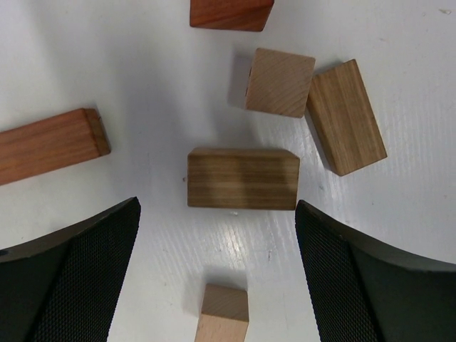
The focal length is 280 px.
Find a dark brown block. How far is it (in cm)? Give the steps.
Location: (243, 178)
Endpoints: (187, 176), (298, 180)
Size in pixels = √((298 - 187)² + (180 - 176)²) = 111 px
True size ≈ 5.8 cm
Depth = focal length · true size / size in pixels = 280 · 5.8 / 111 = 14.6 cm
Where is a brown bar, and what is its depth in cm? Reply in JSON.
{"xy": [346, 115], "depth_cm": 15.4}
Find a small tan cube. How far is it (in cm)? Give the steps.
Location: (223, 313)
Endpoints: (200, 311), (248, 320)
Size in pixels = √((248 - 200)² + (320 - 311)²) = 49 px
True size ≈ 3.0 cm
Depth = focal length · true size / size in pixels = 280 · 3.0 / 49 = 17.1 cm
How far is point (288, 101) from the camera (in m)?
0.139
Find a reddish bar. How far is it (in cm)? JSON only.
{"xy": [50, 144], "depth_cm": 16.0}
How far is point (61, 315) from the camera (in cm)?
8.2
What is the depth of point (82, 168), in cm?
17.8
